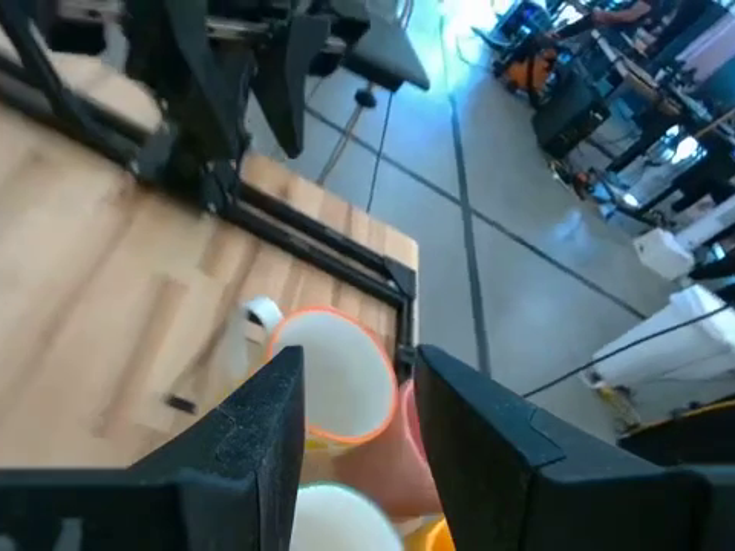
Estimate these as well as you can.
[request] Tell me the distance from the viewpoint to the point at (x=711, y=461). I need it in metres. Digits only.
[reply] 2.10
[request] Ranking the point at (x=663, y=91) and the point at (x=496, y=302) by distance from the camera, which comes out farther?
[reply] point at (x=663, y=91)
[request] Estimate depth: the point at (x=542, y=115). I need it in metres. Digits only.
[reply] 4.06
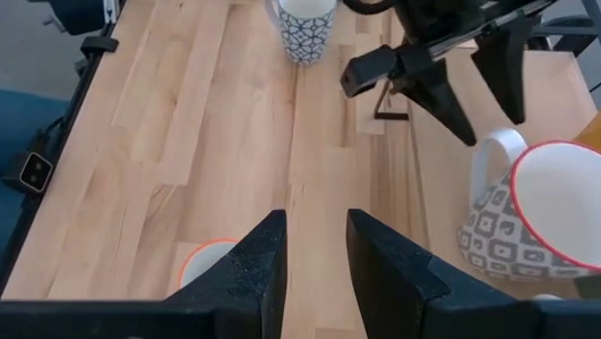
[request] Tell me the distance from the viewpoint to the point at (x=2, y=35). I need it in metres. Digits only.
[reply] 1.71
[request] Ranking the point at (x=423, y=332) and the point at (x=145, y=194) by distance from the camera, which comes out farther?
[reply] point at (x=145, y=194)
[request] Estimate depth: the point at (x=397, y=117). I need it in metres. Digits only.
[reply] 0.56
